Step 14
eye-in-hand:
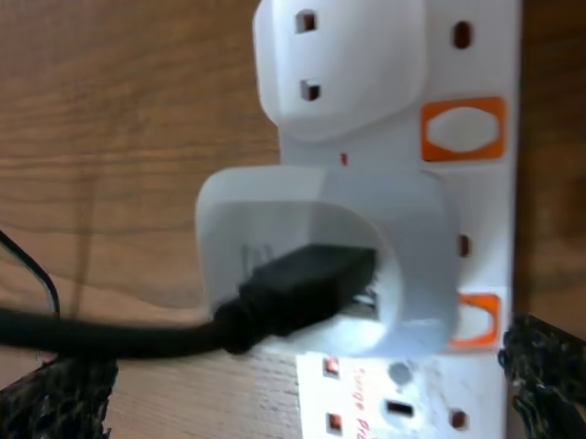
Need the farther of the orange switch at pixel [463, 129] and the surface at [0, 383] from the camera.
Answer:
The surface at [0, 383].
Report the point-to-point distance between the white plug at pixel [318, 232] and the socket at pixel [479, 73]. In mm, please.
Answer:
58 millimeters.
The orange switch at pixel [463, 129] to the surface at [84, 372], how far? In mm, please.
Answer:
107 millimeters.
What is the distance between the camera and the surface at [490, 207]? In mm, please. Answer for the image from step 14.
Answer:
106 millimeters.
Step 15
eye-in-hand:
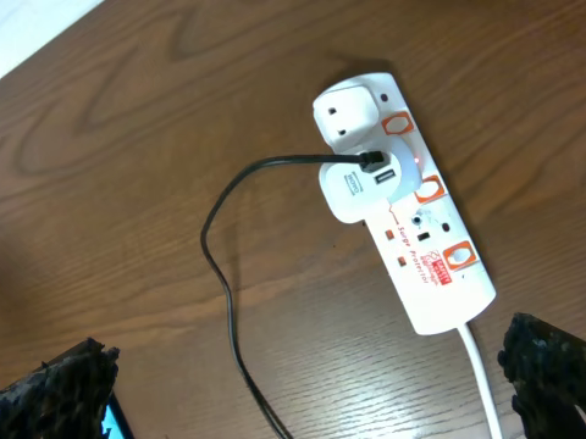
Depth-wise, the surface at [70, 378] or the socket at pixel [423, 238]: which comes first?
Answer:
The surface at [70, 378].
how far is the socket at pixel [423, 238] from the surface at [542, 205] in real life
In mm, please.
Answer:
93 millimeters.
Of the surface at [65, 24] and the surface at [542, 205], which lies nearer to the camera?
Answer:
The surface at [542, 205].
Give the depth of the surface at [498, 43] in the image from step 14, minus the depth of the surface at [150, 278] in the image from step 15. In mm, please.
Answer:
-308 millimeters.
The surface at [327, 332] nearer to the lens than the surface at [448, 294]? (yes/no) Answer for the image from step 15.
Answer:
No.
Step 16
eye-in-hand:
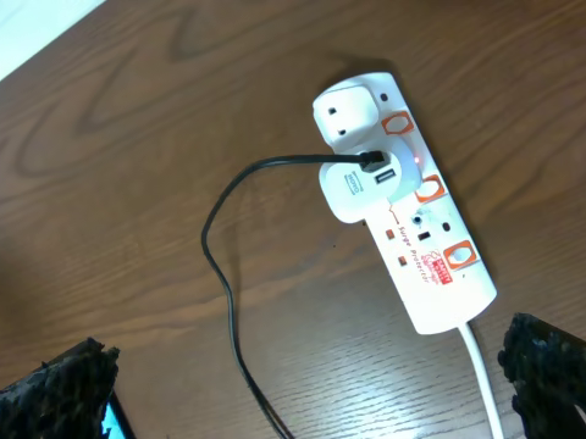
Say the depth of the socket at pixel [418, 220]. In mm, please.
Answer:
297 millimeters.
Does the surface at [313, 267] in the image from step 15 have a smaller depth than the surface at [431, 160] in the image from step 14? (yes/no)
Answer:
No.
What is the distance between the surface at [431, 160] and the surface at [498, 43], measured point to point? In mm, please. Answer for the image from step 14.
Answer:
32 millimeters.
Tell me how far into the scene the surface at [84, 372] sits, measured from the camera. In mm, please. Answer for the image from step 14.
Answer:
86 millimeters.
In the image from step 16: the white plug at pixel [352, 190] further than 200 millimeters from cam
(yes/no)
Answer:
Yes.
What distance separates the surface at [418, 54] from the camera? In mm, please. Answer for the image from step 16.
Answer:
318 millimeters.
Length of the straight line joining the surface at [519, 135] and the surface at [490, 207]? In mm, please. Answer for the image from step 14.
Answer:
29 millimeters.
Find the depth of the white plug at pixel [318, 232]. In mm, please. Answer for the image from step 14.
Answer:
86 millimeters.
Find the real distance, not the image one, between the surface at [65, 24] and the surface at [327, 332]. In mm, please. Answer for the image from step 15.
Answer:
422 millimeters.
